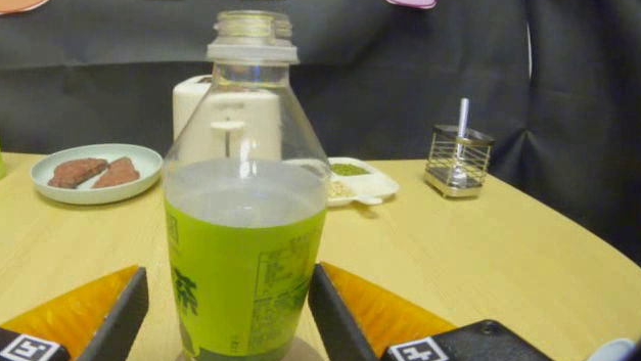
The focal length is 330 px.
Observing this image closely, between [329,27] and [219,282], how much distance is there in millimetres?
645

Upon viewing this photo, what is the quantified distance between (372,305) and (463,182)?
401 mm

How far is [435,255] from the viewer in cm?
31.6

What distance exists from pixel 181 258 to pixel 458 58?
0.840m

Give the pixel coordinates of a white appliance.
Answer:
(191, 105)

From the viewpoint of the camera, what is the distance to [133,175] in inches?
15.80

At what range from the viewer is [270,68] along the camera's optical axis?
104mm

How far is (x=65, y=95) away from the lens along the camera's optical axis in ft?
1.568

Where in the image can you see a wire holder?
[458,159]

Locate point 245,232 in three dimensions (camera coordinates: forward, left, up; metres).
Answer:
(0.097, 0.022, -0.018)

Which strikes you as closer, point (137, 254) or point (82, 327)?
point (82, 327)

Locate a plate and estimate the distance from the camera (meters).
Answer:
(95, 175), 0.395 meters

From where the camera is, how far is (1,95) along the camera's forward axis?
414 millimetres

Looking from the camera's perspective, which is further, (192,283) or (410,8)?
(410,8)

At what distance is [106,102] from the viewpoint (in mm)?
515

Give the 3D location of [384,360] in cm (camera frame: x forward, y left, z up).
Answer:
(8.2, -2.3, -6.1)

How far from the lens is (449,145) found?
48.5 cm

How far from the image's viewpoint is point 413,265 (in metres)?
0.296

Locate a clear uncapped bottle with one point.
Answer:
[243, 228]

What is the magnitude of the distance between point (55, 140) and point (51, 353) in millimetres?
653

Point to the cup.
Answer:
[607, 355]

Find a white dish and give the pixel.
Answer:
(363, 180)

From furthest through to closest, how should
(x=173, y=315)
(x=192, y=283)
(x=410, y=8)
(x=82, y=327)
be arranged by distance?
(x=410, y=8) > (x=173, y=315) > (x=192, y=283) > (x=82, y=327)
